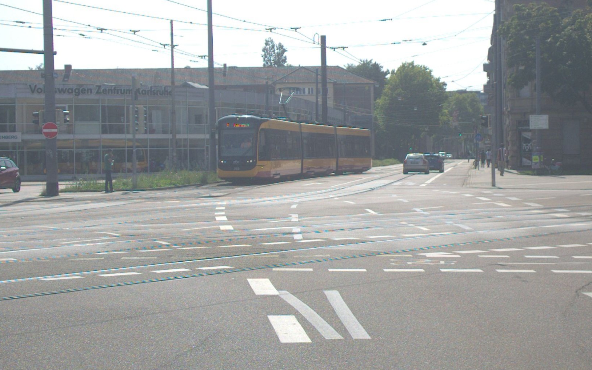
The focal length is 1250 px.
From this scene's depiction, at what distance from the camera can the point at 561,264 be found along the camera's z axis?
16.4 metres

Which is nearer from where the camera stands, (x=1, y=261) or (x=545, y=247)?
(x=1, y=261)

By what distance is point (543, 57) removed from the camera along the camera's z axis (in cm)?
7450

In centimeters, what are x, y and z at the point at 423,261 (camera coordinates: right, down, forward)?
(169, 101, 1646)

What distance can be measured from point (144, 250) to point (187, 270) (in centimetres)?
339

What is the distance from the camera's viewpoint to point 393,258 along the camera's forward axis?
17.0 metres

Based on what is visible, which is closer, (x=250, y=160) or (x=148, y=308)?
(x=148, y=308)

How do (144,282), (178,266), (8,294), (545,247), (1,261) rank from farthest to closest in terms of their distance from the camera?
(545,247) → (1,261) → (178,266) → (144,282) → (8,294)

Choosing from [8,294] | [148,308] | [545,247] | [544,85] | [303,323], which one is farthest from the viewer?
[544,85]

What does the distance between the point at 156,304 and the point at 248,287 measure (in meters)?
1.61

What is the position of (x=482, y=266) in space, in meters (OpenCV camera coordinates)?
(2.40, 1.05, 16.02)

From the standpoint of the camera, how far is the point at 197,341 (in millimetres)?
10141

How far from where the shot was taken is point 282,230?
2281 cm

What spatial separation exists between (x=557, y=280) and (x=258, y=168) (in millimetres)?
46166

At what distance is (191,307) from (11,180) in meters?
42.5

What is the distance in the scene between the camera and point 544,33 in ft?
243

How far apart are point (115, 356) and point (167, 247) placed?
32.7 feet

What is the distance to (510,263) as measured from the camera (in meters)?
16.4

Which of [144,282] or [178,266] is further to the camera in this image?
[178,266]

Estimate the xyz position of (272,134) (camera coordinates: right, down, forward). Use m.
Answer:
(-1.15, -2.48, 61.90)

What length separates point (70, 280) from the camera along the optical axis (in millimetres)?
14358

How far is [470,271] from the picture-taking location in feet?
51.0

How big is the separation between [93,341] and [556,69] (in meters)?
68.6
